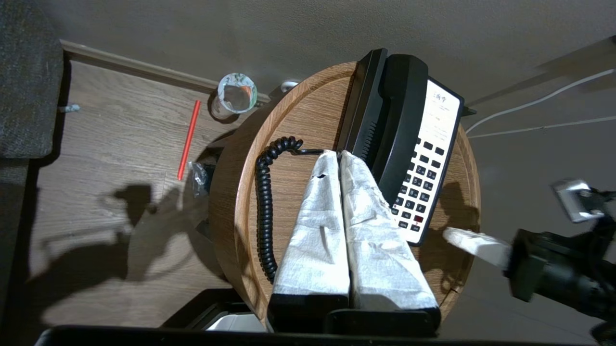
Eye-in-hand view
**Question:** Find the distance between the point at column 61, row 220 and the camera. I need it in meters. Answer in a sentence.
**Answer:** The camera is separated from the point at column 61, row 220 by 0.735 meters.

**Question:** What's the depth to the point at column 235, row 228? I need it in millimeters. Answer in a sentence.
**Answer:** The estimated depth of the point at column 235, row 228 from the camera is 327 millimeters.

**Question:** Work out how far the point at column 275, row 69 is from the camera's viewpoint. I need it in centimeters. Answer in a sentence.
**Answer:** In this image, the depth of the point at column 275, row 69 is roughly 67.1 centimeters.

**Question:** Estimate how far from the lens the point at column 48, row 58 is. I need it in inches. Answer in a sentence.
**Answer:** In camera coordinates, the point at column 48, row 58 has a depth of 21.3 inches.

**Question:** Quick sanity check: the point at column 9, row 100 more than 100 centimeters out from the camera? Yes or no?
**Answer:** no

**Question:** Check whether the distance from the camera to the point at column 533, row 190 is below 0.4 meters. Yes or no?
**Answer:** no

